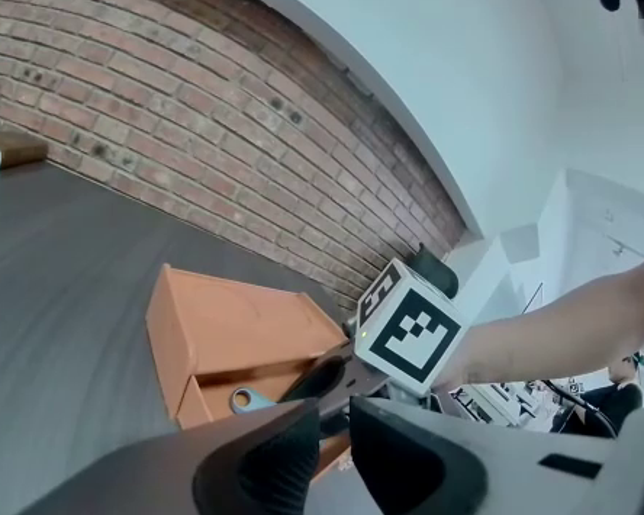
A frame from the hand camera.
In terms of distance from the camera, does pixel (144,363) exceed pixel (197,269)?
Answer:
No
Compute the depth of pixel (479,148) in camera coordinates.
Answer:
78.0 cm
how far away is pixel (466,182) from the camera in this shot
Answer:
81.5 cm
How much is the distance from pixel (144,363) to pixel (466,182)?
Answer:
109.9 cm
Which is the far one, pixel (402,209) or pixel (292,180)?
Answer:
Pixel (402,209)
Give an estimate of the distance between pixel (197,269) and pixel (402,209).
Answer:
80.2 cm
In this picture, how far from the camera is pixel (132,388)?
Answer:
14.0 cm
